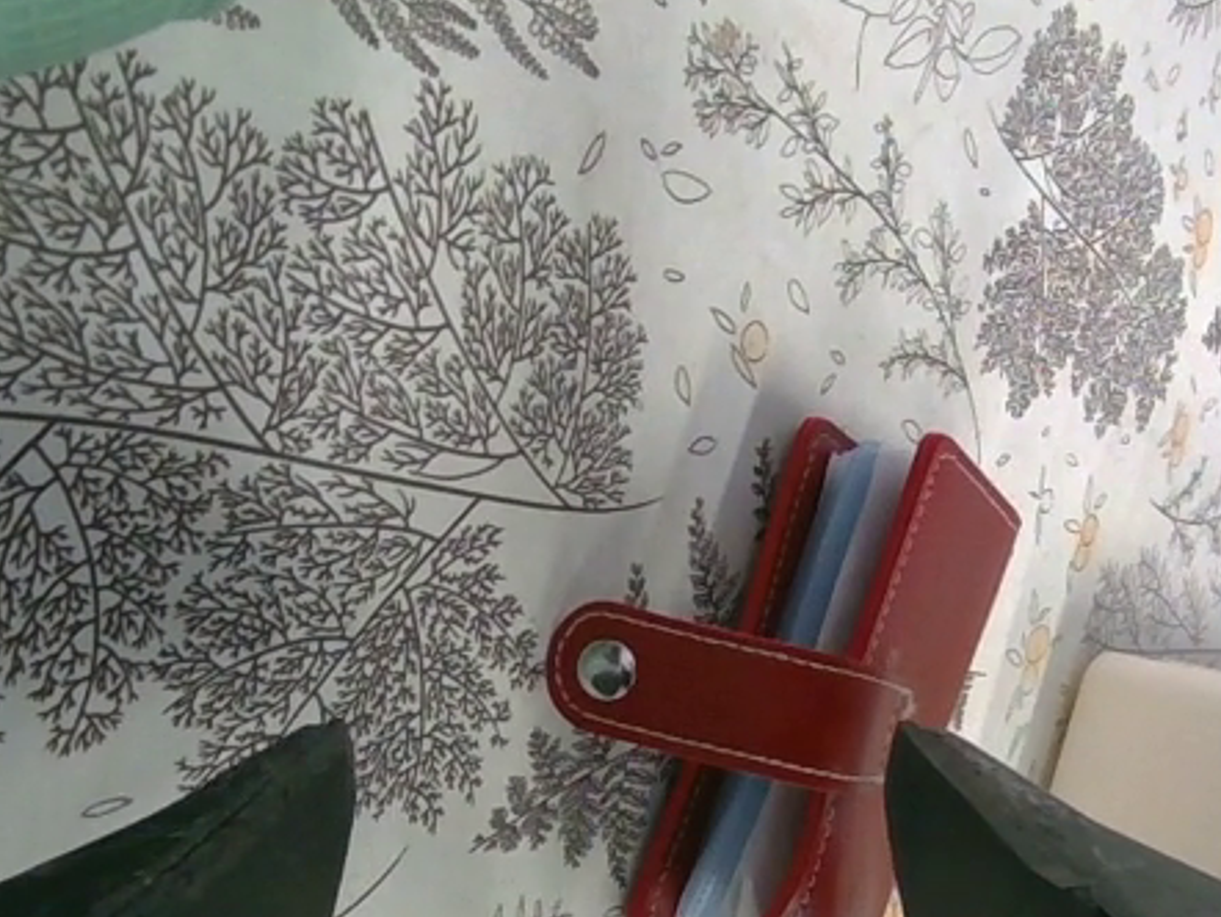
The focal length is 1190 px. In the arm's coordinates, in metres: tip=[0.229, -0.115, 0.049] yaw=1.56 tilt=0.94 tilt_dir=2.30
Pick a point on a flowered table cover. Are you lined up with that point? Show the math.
Flowered table cover: pixel (98, 440)
Going straight down, the gripper lands at: (428, 673)
Gap right in the picture: about -0.043 m
Gap up in the picture: about 0.041 m
Picture right, in the arm's axes = (cos(yaw), sin(yaw)) = (cos(1.56), sin(1.56)) = (0.011, 1.000)
Picture up, in the arm's axes = (-sin(yaw), cos(yaw)) = (-1.000, 0.011)
Move = gap right * picture right + gap up * picture up = -0.043 * (0.011, 1.000) + 0.041 * (-1.000, 0.011) = (-0.041, -0.043) m
Target = tip + move = (0.229, -0.115) + (-0.041, -0.043) = (0.188, -0.158) m
Length of the move = sqrt((-0.041)^2 + (-0.043)^2) = 0.059 m
Lined up (within 0.02 m)? 0.059 >= 0.02, so no
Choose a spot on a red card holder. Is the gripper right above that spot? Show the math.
Red card holder: pixel (738, 702)
Going straight down, the gripper lands at: (428, 673)
Gap right in the picture: about 0.039 m
Gap up in the picture: about -0.008 m
Picture right, in the arm's axes = (cos(yaw), sin(yaw)) = (cos(1.56), sin(1.56)) = (0.011, 1.000)
Picture up, in the arm's axes = (-sin(yaw), cos(yaw)) = (-1.000, 0.011)
Move = gap right * picture right + gap up * picture up = 0.039 * (0.011, 1.000) + (-0.008) * (-1.000, 0.011) = (0.008, 0.039) m
Target = tip + move = (0.229, -0.115) + (0.008, 0.039) = (0.237, -0.076) m
Length of the move = sqrt(0.008^2 + 0.039^2) = 0.040 m
Lined up (within 0.02 m)? 0.040 >= 0.02, so no
